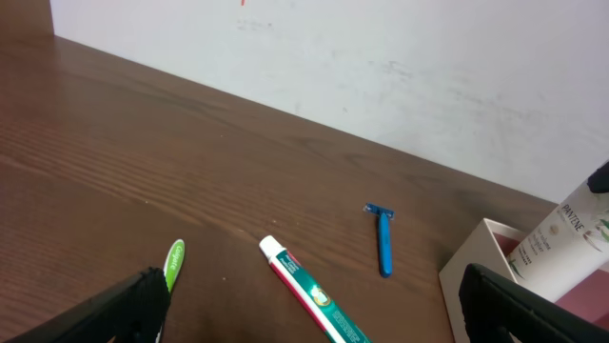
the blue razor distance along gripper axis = 26.7 cm
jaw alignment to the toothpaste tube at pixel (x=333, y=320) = 2.2 cm to the right; 14.9 cm down
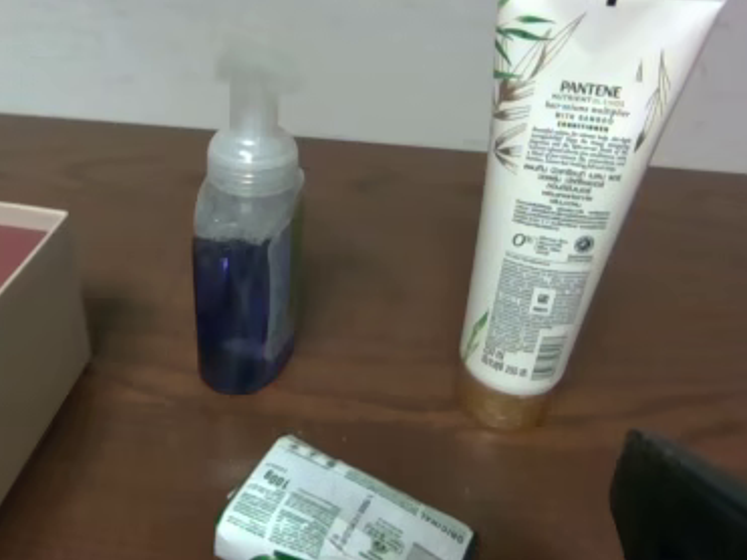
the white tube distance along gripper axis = 17.2 cm
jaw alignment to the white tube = 11.1 cm to the right; 4.2 cm up
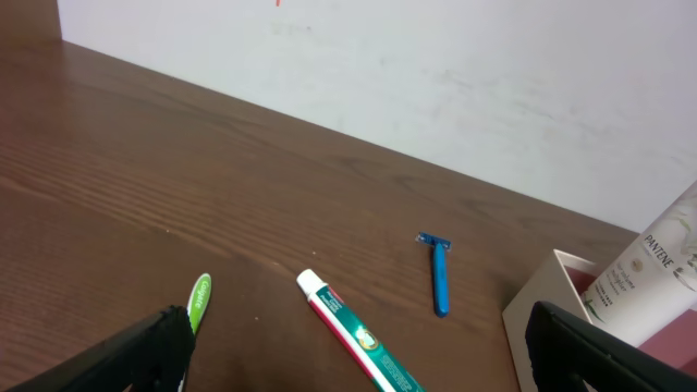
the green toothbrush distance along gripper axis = 13.0 cm
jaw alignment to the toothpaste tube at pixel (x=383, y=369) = 2.4 cm to the right; 15.0 cm down
